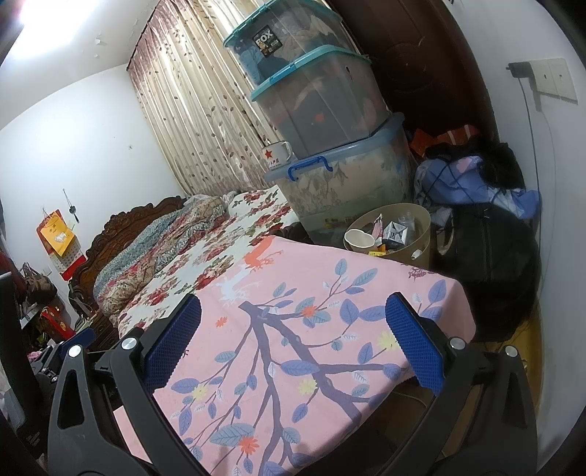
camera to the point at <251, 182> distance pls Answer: Close to 188 centimetres.
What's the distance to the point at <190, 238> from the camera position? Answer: Its depth is about 162 centimetres.
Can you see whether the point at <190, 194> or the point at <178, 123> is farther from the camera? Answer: The point at <190, 194> is further.
